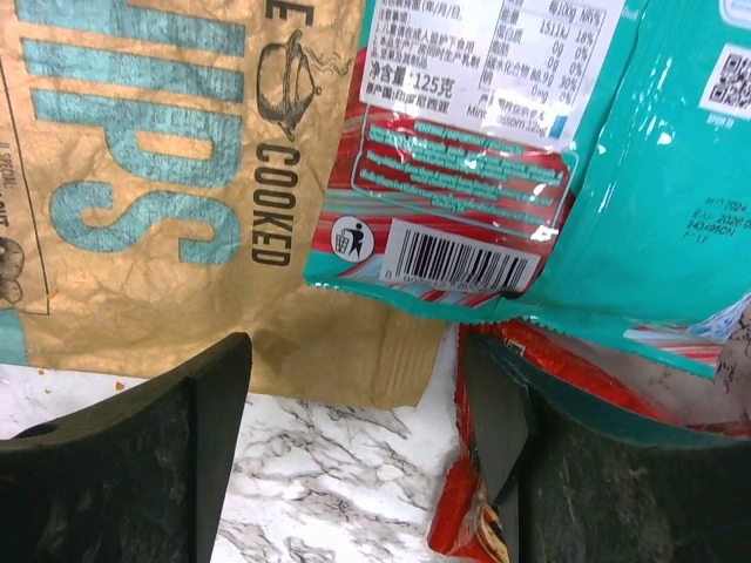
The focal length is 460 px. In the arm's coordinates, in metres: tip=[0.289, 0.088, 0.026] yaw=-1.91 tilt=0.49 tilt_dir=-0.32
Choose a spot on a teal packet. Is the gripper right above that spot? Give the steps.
Teal packet: at (611, 235)
Spot straight below the gripper: (357, 328)
Offset right in the picture ≈ 0.062 m
Offset up in the picture ≈ 0.043 m
Picture right, in the arm's axes = (cos(yaw), sin(yaw)) = (cos(-1.91), sin(-1.91)) = (-0.333, -0.943)
Picture up, in the arm's axes = (-sin(yaw), cos(yaw)) = (0.943, -0.333)
Move = offset right × picture right + offset up × picture up = 0.062 × (-0.333, -0.943) + 0.043 × (0.943, -0.333) = (0.020, -0.073) m
Target = tip + move = (0.289, 0.088) + (0.020, -0.073) = (0.309, 0.015) m
Distance to move = √(0.020² + (-0.073)²) = 0.076 m
Lined up (within 0.02 m)? 0.076 ≥ 0.02, so no
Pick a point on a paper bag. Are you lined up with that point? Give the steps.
Paper bag: at (170, 128)
Spot straight below the gripper: (357, 328)
Offset right in the picture ≈ -0.050 m
Offset up in the picture ≈ 0.065 m
Picture right, in the arm's axes = (cos(yaw), sin(yaw)) = (cos(-1.91), sin(-1.91)) = (-0.333, -0.943)
Picture up, in the arm's axes = (-sin(yaw), cos(yaw)) = (0.943, -0.333)
Move = offset right × picture right + offset up × picture up = -0.050 × (-0.333, -0.943) + 0.065 × (0.943, -0.333) = (0.078, 0.026) m
Target = tip + move = (0.289, 0.088) + (0.078, 0.026) = (0.367, 0.114) m
Distance to move = √(0.078² + 0.026²) = 0.082 m
Lined up (within 0.02 m)? 0.082 ≥ 0.02, so no
